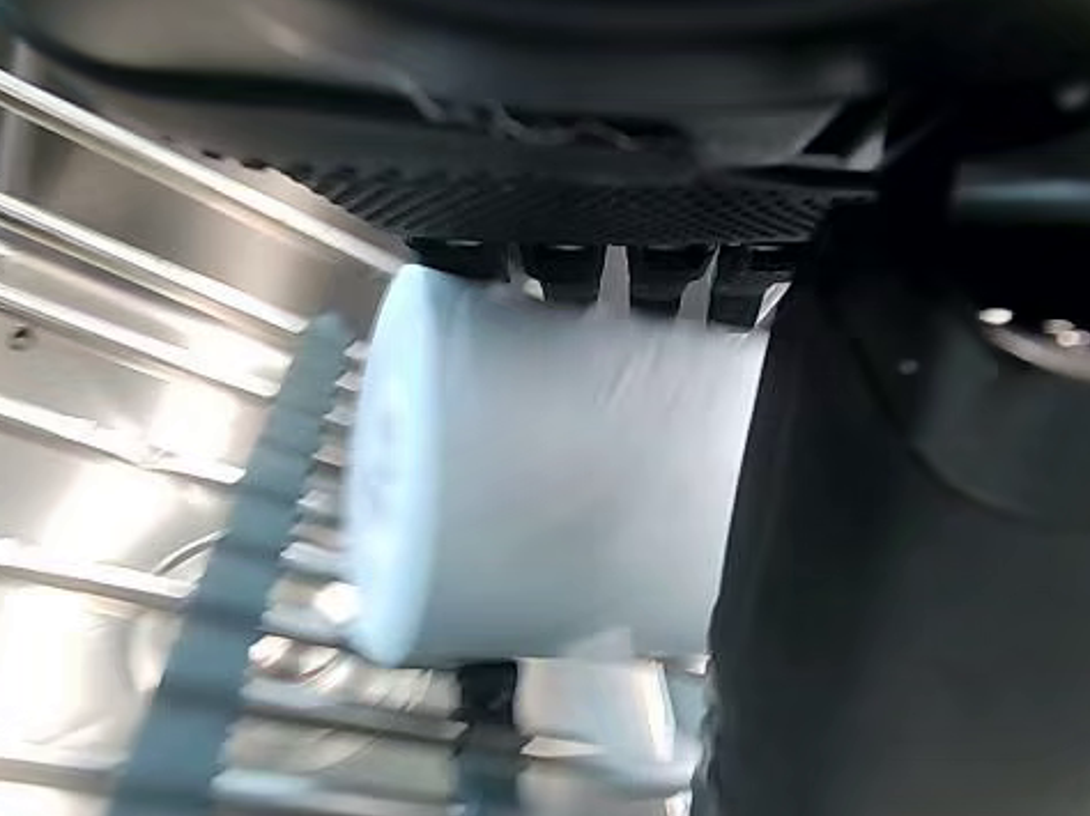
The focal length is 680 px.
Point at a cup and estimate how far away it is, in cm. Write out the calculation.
Position in the image: (548, 488)
Edges: (508, 659), (573, 311)
Apparent size = sqrt((573 - 508)^2 + (659 - 311)^2) = 354 px
Real size ≈ 5.8 cm
Distance from the camera = focal length * real size / apparent size = 680 * 5.8 / 354 = 11.1 cm
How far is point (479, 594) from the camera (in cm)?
11.1
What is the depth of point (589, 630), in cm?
11.2
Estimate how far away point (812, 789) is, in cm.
6.0
